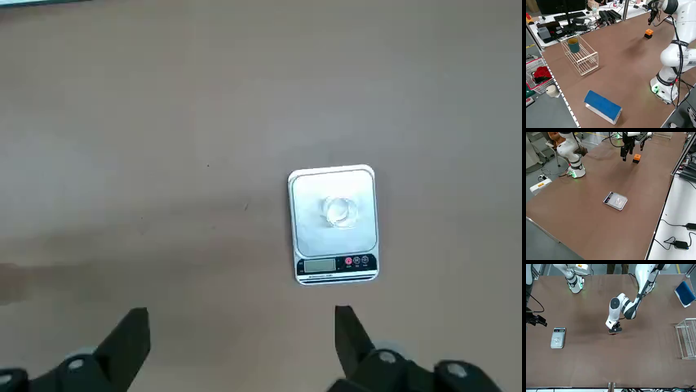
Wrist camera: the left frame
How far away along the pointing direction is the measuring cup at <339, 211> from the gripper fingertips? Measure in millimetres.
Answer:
373 mm in the pointing direction.
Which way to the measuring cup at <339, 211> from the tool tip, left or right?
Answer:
The measuring cup at <339, 211>? right.
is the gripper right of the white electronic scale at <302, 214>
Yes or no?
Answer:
No.
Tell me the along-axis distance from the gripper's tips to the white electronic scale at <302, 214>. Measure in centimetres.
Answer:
Still 37.7 cm.
